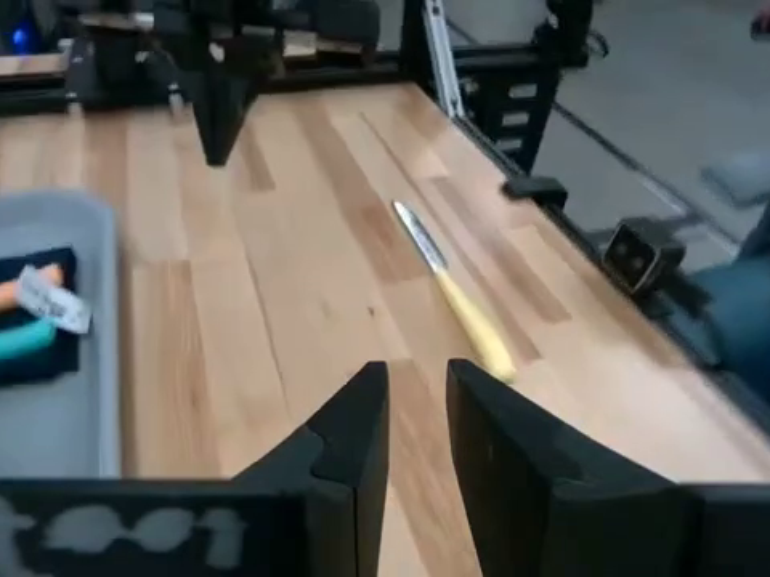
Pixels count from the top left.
<question>If a scanner moves across this frame left to right, which of the white tag located at <45, 298> or the handle located at <488, 343> gets scanned earlier?</question>
<answer>the white tag</answer>
<question>To shift a digital zoom from framing the handle located at <488, 343> to framing the white tag located at <45, 298>, which horizontal direction must the view pan in the image, left or right?</question>
<answer>left</answer>
